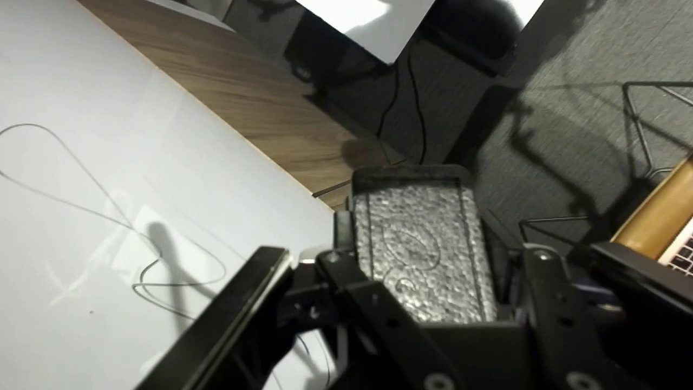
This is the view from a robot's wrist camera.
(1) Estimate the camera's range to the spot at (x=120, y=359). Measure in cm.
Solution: about 28.9 cm
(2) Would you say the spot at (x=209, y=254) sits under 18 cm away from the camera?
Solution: no
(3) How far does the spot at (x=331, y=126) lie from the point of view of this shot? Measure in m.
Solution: about 1.232 m
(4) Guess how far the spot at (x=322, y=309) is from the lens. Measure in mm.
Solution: about 119 mm
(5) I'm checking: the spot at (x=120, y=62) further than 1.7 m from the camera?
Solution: no
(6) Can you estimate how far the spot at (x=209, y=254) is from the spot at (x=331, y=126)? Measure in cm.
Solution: about 84.8 cm
